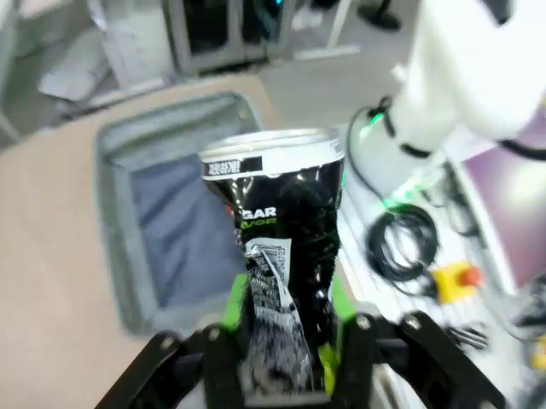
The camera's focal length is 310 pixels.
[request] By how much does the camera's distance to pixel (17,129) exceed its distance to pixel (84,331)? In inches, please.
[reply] 39
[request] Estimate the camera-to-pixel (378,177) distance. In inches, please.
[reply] 22
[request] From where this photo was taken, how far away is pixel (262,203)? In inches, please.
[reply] 4
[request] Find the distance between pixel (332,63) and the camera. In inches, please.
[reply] 66
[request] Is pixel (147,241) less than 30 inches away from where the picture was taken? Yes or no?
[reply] yes
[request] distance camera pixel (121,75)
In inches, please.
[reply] 53
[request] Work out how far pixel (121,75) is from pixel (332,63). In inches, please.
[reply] 47
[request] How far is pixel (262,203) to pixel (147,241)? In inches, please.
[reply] 13
